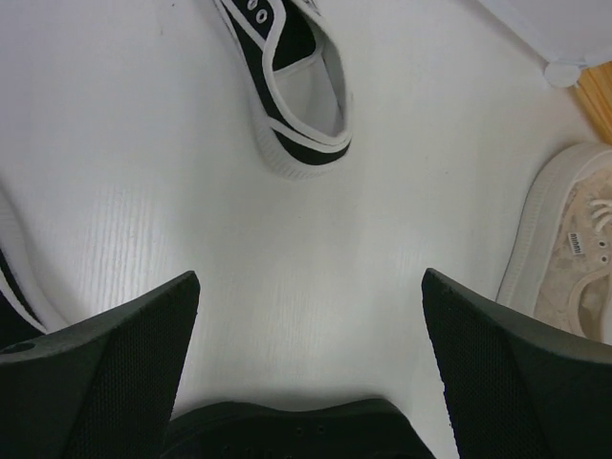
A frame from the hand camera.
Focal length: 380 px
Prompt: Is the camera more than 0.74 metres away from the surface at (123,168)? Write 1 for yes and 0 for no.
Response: 0

